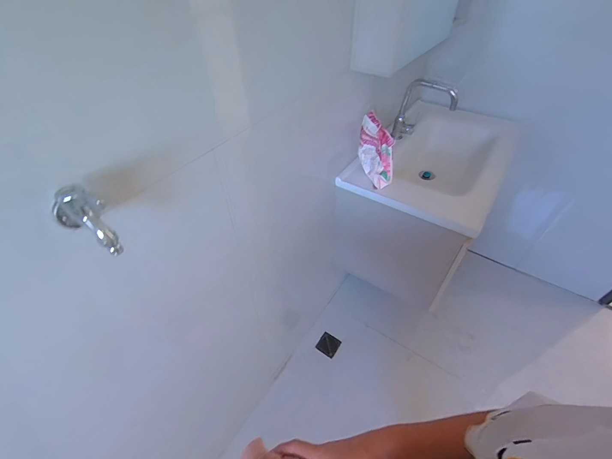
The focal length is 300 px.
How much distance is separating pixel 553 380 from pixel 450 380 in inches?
16.46

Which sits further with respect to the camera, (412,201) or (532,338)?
(532,338)

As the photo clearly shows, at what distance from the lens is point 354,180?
4.072 feet

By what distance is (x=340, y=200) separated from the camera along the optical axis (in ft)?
4.01

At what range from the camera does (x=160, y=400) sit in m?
1.19

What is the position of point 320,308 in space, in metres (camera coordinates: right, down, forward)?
(0.069, 0.381, 1.423)

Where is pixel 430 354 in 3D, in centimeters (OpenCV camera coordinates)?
(56.5, 56.7, 134.7)

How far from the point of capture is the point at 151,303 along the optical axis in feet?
4.24

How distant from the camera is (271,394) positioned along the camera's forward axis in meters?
1.32

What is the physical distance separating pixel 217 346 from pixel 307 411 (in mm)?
497

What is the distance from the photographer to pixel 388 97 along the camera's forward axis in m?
1.14

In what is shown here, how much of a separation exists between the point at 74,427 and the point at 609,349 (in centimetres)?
206.5

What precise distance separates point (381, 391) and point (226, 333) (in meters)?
0.76

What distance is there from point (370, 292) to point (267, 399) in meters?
0.66

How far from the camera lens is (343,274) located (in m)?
1.38

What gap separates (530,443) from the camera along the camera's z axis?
0.736 ft

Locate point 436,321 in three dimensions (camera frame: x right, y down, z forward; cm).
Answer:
(61.9, 43.5, 140.4)

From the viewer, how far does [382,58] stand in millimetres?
747

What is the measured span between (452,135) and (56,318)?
5.390ft

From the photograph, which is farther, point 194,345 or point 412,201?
point 194,345
